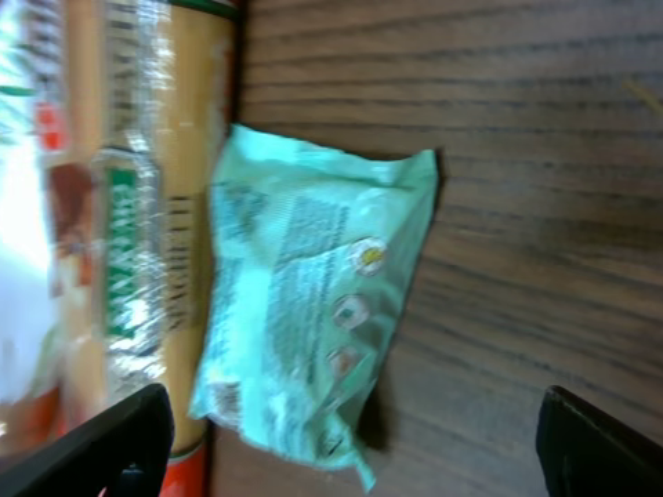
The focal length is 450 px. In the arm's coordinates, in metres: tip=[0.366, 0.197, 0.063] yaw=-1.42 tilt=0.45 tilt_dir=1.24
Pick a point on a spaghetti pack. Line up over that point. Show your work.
Spaghetti pack: at (141, 220)
Going straight down, the gripper lands at: (432, 305)
Gap right in the image ≈ -0.100 m
Gap up in the image ≈ 0.028 m
Image right, in the arm's axes = (cos(yaw), sin(yaw)) = (cos(-1.42), sin(-1.42)) = (0.150, -0.989)
Image up, in the arm's axes = (-sin(yaw), cos(yaw)) = (0.989, 0.150)
Move = gap right × image right + gap up × image up = -0.100 × (0.150, -0.989) + 0.028 × (0.989, 0.150) = (0.013, 0.103) m
Goal = tip + move = (0.366, 0.197) + (0.013, 0.103) = (0.379, 0.300) m
Length of the move = √(0.013² + 0.103²) = 0.104 m
Lined up to begin with (within 0.02 m)? 0.104 ≥ 0.02, so no
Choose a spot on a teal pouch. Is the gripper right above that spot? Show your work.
Teal pouch: at (308, 298)
Going straight down, the gripper lands at: (432, 305)
Gap right in the image ≈ -0.032 m
Gap up in the image ≈ 0.007 m
Image right, in the arm's axes = (cos(yaw), sin(yaw)) = (cos(-1.42), sin(-1.42)) = (0.150, -0.989)
Image up, in the arm's axes = (-sin(yaw), cos(yaw)) = (0.989, 0.150)
Move = gap right × image right + gap up × image up = -0.032 × (0.150, -0.989) + 0.007 × (0.989, 0.150) = (0.002, 0.033) m
Goal = tip + move = (0.366, 0.197) + (0.002, 0.033) = (0.368, 0.230) m
Length of the move = √(0.002² + 0.033²) = 0.033 m
Lined up (within 0.02 m)? 0.033 ≥ 0.02, so no
